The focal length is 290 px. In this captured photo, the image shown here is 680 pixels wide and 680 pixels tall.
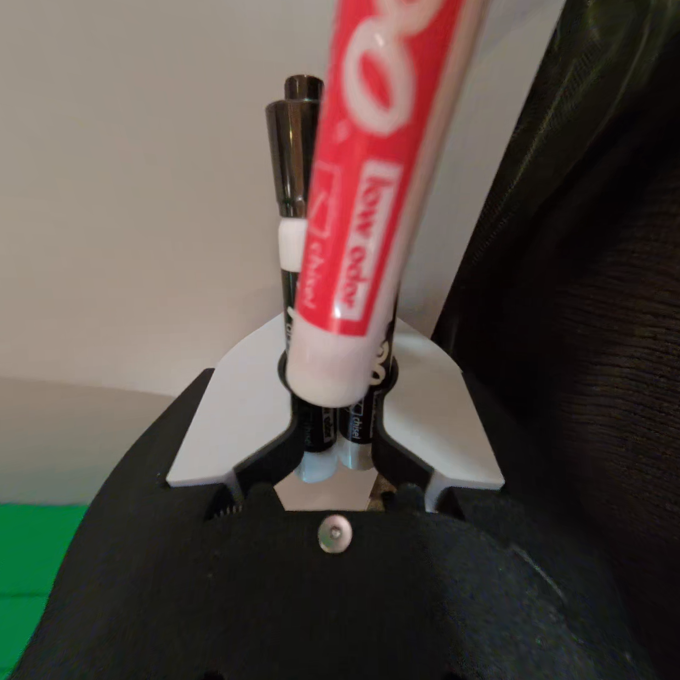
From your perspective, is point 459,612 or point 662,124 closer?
point 459,612

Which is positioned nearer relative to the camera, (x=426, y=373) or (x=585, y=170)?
(x=426, y=373)

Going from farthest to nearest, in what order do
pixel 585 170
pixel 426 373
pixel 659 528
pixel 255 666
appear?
pixel 585 170 > pixel 659 528 > pixel 426 373 > pixel 255 666

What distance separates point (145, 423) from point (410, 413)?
0.160 meters

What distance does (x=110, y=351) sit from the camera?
0.146 metres

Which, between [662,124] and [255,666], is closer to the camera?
[255,666]

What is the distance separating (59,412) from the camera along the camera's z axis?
0.155 m

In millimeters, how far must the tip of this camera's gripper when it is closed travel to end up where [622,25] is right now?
241

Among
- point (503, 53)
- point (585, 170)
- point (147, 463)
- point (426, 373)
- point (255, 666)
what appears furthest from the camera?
point (585, 170)

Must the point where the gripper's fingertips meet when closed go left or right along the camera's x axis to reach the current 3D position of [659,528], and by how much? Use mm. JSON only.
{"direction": "right", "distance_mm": 170}

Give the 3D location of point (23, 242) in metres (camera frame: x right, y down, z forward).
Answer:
(-0.136, -0.042, 0.123)

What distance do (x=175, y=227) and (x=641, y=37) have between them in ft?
0.922

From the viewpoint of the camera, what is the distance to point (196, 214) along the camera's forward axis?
0.127 meters

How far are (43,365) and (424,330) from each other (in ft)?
0.657

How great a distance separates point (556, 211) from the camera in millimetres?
181

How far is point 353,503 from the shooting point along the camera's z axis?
0.213 metres

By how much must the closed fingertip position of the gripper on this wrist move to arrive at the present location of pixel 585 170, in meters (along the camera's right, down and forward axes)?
(0.153, -0.095, 0.031)

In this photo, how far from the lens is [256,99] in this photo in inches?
4.50

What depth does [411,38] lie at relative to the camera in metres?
0.030

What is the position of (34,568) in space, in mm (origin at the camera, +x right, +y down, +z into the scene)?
(-155, 116, 145)

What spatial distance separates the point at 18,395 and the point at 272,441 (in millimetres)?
170

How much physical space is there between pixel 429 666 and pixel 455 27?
2.98 inches

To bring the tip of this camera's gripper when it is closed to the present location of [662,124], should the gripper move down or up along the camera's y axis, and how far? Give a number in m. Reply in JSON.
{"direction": "up", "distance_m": 0.106}

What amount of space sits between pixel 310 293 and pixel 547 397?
19.0cm

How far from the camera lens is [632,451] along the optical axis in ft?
0.497

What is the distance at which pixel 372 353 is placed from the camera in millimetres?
51

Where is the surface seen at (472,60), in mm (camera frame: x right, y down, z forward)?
(55, -115, 118)
